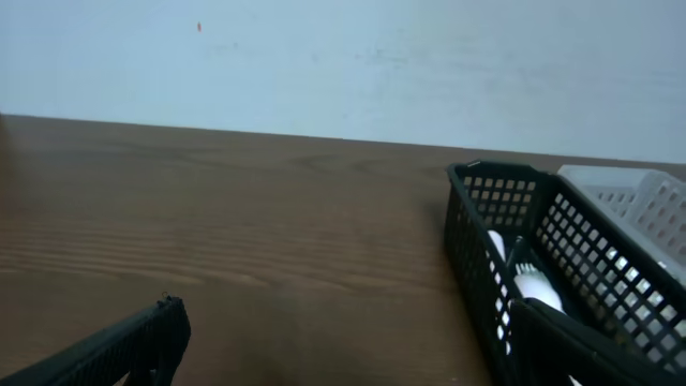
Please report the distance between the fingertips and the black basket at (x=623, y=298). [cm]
My estimate: 28.9 centimetres.
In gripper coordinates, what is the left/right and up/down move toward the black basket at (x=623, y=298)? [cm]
It's 22.1 centimetres right and 12.4 centimetres down.
